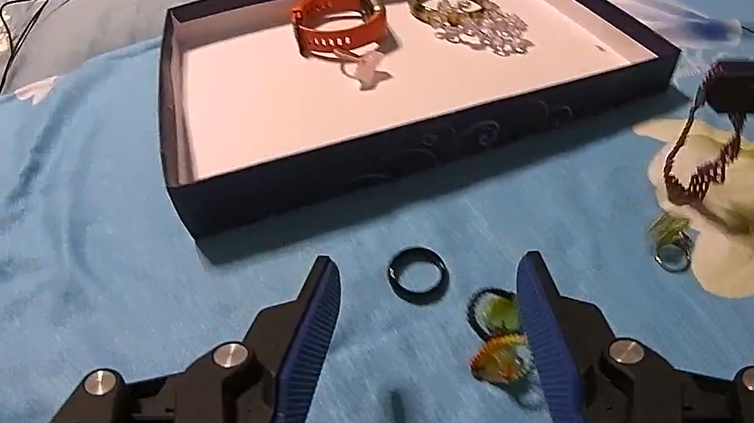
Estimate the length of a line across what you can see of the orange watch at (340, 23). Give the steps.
Actual size ≈ 5.9 cm
Edge pixels: (294, 32), (386, 15)
Size in pixels = sqrt((386 - 294)^2 + (32 - 15)^2) = 94 px
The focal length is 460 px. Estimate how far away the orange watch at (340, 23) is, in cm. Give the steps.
Depth = focal length * actual size / size in pixels = 460 * 5.9 / 94 = 28.9 cm
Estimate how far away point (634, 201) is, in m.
0.208
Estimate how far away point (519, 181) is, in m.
0.215
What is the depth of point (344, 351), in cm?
14.8
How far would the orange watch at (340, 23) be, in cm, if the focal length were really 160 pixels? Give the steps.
Depth = focal length * actual size / size in pixels = 160 * 5.9 / 94 = 10.0 cm
